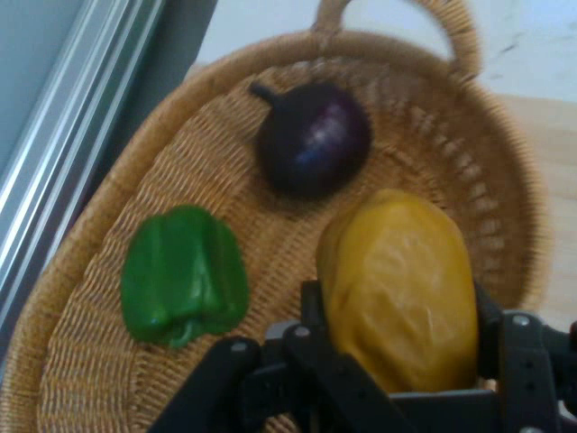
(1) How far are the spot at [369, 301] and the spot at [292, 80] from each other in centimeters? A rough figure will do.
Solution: Approx. 27 cm
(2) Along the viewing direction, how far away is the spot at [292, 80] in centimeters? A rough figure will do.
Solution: Approx. 39 cm
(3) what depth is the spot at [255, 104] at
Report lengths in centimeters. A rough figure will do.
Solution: Approx. 39 cm
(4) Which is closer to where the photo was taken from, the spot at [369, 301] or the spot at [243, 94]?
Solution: The spot at [369, 301]
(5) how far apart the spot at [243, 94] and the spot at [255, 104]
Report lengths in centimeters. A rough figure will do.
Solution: Approx. 1 cm
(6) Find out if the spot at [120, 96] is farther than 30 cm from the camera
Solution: Yes
